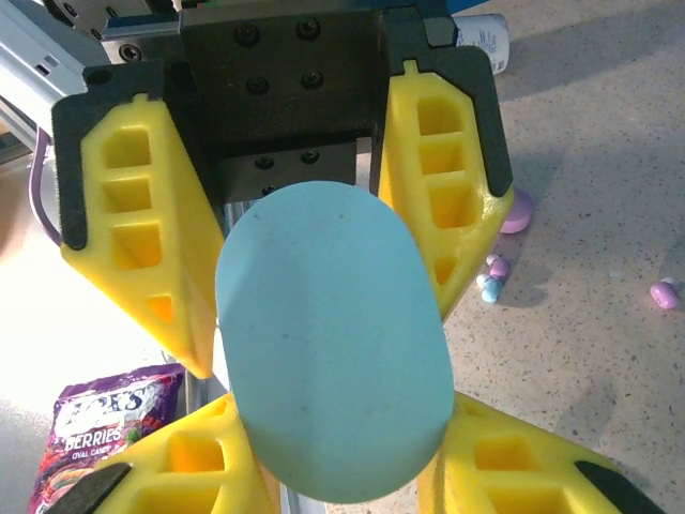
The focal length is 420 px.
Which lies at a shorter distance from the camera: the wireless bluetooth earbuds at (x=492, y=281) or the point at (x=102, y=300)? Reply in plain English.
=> The nearer one is the wireless bluetooth earbuds at (x=492, y=281).
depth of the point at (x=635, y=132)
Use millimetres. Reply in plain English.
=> I'd say 422 millimeters.
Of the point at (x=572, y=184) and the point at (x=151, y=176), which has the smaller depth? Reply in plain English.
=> The point at (x=151, y=176) is closer to the camera.
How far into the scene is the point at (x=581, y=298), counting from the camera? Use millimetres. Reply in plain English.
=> That's 346 millimeters.
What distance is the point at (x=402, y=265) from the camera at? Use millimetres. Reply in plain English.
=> Looks like 77 millimeters.
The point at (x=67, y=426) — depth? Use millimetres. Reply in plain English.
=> Depth: 358 millimeters.
